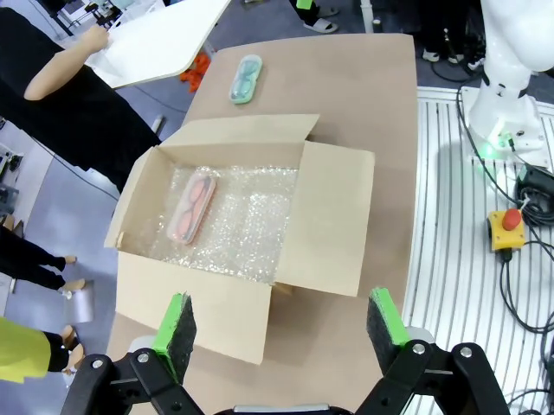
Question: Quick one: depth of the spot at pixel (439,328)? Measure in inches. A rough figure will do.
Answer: 22 inches

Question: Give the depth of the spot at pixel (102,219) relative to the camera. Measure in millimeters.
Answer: 2126 millimeters

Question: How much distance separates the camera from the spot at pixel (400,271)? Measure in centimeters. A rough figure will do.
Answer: 49 centimeters

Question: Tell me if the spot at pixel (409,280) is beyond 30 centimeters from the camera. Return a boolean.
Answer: true

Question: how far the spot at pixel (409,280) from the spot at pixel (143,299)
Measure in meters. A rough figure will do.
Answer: 0.54 meters

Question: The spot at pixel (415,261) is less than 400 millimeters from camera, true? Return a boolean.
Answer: false

